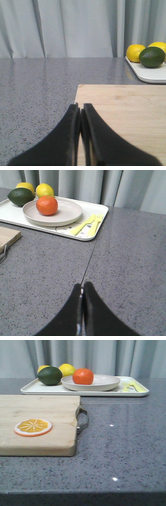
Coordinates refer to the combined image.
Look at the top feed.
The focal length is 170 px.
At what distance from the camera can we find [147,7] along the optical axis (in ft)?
2.17

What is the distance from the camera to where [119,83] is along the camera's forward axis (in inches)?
16.96

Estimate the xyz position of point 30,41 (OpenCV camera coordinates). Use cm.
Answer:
(-21.1, -16.7, 67.1)

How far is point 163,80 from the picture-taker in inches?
16.46

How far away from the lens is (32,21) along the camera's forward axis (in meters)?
0.64

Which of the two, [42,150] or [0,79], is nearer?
[42,150]

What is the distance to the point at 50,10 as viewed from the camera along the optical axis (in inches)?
24.41

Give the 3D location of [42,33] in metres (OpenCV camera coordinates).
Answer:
(-0.158, -0.194, 0.655)

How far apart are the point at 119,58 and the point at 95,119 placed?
60.7 centimetres

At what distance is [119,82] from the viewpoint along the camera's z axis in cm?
44.1

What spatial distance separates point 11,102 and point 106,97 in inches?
7.58

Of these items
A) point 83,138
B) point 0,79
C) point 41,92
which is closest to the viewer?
point 83,138

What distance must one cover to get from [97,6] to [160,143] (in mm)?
545

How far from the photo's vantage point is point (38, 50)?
2.252ft

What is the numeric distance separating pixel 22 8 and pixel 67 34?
188mm

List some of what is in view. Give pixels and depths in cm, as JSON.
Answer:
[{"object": "wooden cutting board", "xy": [135, 110], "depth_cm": 28.3}]

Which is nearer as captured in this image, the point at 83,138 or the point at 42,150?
the point at 42,150

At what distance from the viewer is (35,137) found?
0.818 ft
